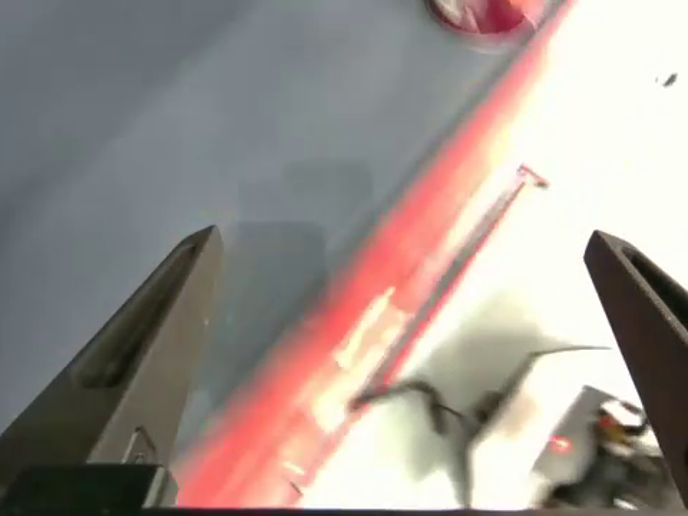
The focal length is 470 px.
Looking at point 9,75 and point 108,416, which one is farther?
point 9,75

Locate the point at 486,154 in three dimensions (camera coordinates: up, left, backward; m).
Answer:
(0.061, -0.085, -0.273)

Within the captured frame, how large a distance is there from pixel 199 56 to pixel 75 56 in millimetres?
72

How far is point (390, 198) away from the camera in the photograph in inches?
9.28

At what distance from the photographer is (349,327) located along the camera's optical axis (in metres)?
0.234

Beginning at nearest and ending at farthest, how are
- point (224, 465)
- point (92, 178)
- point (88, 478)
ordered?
point (88, 478), point (224, 465), point (92, 178)

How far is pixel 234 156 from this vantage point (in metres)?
0.251

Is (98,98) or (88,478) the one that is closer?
(88,478)

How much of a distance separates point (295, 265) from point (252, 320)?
32 millimetres

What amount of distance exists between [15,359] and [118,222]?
0.077m

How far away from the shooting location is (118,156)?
0.838ft

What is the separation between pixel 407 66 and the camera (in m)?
0.266

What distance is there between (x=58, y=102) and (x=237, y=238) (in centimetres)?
13.6

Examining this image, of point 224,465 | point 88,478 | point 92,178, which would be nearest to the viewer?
point 88,478

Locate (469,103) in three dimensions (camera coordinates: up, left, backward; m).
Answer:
(0.085, -0.069, -0.255)

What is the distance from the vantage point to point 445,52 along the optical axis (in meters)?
0.269

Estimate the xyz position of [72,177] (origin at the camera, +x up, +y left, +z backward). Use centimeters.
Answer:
(4.2, 14.1, -25.3)

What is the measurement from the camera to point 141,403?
8.3 centimetres

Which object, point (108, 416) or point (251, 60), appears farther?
point (251, 60)

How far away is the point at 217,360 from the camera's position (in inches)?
8.47

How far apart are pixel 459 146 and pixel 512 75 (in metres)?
0.055

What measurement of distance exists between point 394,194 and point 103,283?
14.8 centimetres

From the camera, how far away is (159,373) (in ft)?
0.297
